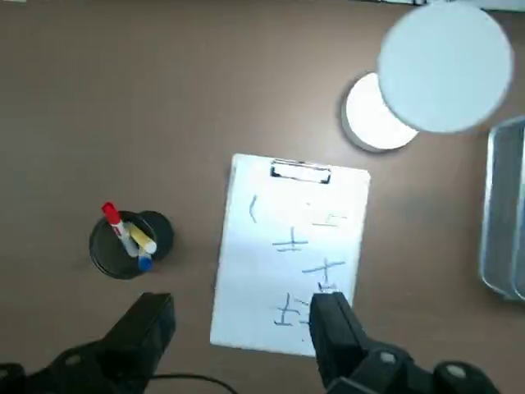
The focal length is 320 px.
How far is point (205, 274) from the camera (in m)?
0.509
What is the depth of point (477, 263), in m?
0.511
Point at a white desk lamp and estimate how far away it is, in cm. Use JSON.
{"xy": [443, 75], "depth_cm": 28.5}
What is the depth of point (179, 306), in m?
0.509
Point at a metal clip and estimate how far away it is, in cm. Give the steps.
Location: (302, 171)
Endpoints: (270, 167), (331, 176)
Span in the image = sqrt((331 - 270)^2 + (176 - 167)^2) = 62 px
True span: about 9.8 cm
Depth = focal length * true span / span in the image = 320 * 9.8 / 62 = 50.6 cm
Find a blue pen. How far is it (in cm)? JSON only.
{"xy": [143, 263], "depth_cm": 38.3}
